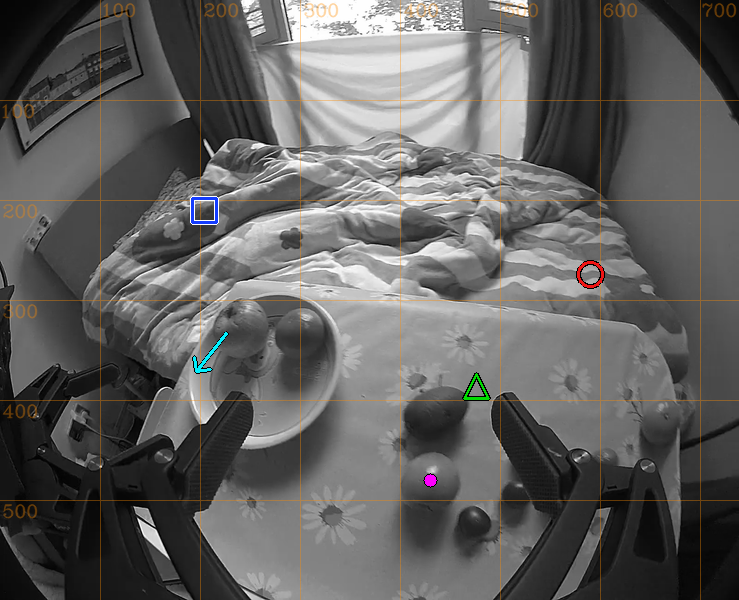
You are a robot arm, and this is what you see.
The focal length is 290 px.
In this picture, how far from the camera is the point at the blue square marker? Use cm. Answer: That's 74.7cm.
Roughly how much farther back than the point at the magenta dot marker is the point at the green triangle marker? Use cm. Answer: My estimate is 9.3cm.
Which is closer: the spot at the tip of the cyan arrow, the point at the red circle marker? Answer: Looks like the spot at the tip of the cyan arrow.
